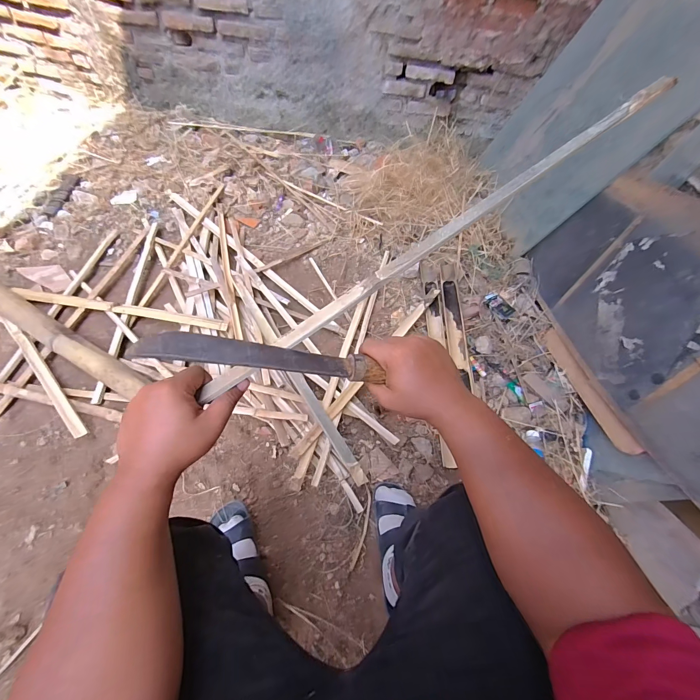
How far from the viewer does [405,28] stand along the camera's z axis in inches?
55.84

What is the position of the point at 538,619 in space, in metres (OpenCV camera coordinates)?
(0.170, 0.243, 0.293)

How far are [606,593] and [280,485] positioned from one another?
658 millimetres

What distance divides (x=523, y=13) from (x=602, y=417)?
5.409ft

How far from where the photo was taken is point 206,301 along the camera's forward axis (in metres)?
1.043

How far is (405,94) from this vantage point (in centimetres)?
160.1

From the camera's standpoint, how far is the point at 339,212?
1.385 metres

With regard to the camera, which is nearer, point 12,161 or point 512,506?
point 512,506

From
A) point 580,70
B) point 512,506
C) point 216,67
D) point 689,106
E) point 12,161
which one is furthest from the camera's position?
point 216,67

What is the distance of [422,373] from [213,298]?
90.0cm

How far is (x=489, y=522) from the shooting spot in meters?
0.322

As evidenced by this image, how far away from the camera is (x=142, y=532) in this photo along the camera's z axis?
276 mm

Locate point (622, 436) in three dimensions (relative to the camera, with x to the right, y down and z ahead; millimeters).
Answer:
(677, 214, 809)

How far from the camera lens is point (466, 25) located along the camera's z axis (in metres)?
1.392

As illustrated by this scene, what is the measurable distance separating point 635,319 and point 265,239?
1.209m

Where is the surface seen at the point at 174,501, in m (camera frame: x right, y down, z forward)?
(-0.403, 0.348, 0.746)

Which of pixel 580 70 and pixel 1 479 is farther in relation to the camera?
pixel 580 70

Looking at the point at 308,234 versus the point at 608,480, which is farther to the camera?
the point at 308,234

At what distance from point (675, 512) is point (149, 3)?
8.629 feet

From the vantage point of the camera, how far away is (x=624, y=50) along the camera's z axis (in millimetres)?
1026

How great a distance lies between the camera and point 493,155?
5.469 feet

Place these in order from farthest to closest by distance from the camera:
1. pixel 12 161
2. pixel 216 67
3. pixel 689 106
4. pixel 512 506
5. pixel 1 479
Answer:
pixel 216 67 > pixel 12 161 > pixel 689 106 > pixel 1 479 > pixel 512 506

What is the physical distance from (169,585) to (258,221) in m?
1.288
